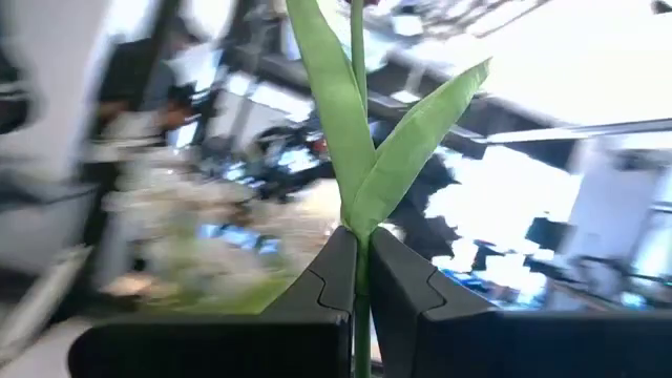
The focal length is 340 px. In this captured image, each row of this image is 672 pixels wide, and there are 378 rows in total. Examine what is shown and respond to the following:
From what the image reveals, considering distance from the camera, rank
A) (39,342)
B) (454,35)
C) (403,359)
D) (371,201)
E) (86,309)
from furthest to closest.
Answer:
1. (454,35)
2. (86,309)
3. (39,342)
4. (371,201)
5. (403,359)

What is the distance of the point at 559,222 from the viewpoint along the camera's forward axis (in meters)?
3.562

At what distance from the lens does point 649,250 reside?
3230 millimetres

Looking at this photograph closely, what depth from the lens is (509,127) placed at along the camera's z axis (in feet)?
12.753

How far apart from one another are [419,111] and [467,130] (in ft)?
13.936

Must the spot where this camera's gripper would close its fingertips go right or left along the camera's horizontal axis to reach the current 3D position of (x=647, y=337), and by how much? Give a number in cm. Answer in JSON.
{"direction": "right", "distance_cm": 2.1}

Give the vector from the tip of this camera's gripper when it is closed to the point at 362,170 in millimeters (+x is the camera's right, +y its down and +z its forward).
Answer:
(-1, -24, 7)

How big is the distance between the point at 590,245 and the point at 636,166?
3.042ft

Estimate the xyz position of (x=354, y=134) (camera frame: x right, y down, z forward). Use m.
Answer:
(0.007, -0.018, 0.120)

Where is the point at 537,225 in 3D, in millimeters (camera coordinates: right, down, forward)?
(2192, 429, 3638)

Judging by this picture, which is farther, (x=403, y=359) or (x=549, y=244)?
(x=549, y=244)

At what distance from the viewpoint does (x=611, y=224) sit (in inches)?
133.67

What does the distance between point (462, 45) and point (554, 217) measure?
2.056 meters

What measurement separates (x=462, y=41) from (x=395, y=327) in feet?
12.089

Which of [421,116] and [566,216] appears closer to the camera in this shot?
[421,116]

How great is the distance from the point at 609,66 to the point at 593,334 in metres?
3.848

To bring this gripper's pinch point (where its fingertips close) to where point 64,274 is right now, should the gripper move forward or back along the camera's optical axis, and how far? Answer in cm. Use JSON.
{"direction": "forward", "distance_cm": 35.3}

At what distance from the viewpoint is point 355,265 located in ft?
0.259

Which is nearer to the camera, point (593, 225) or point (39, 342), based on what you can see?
point (39, 342)

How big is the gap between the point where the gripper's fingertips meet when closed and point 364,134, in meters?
0.038

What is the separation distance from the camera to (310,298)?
0.062 metres

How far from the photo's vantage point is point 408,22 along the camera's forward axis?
10.631 ft

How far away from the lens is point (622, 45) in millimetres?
2666

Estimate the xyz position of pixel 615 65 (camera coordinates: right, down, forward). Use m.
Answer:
(2.399, -1.018, 2.856)

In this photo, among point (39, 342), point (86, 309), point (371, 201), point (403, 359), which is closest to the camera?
point (403, 359)

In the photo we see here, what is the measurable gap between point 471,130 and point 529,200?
1.006 meters

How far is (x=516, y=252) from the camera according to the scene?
3.654 meters
